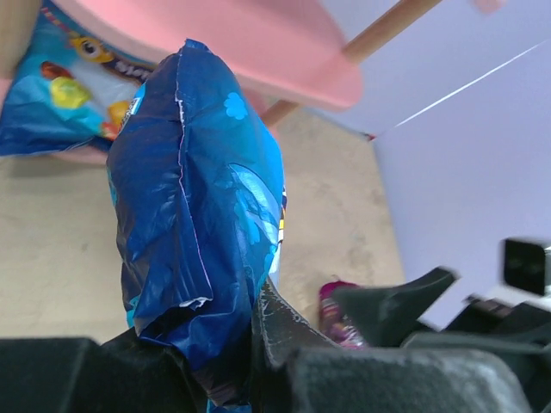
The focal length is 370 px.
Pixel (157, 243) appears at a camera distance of 9cm.
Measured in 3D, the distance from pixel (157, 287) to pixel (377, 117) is 84cm.
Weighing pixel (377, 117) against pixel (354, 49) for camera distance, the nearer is pixel (354, 49).
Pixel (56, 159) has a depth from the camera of 37cm.
